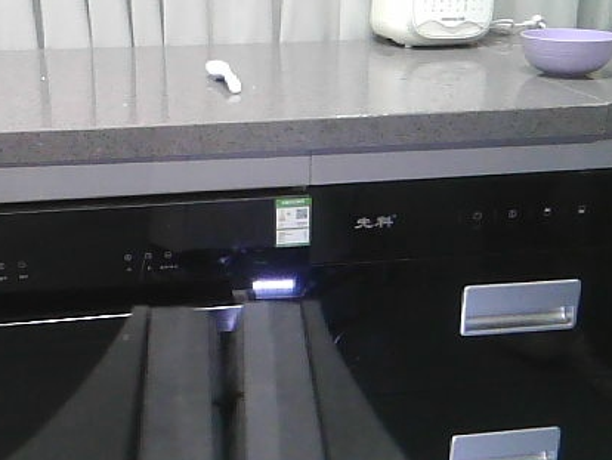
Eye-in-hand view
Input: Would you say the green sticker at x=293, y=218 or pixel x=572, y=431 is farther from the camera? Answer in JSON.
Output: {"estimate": "pixel x=572, y=431"}
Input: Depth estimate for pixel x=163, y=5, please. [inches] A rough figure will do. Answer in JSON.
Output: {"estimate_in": 55}
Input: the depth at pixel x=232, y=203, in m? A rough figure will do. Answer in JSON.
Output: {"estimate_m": 0.90}
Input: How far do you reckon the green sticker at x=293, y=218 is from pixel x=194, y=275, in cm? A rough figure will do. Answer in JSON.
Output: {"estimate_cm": 15}
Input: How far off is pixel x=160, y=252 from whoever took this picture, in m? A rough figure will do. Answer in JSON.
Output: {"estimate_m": 0.90}
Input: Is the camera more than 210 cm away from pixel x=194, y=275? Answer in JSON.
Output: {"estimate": false}
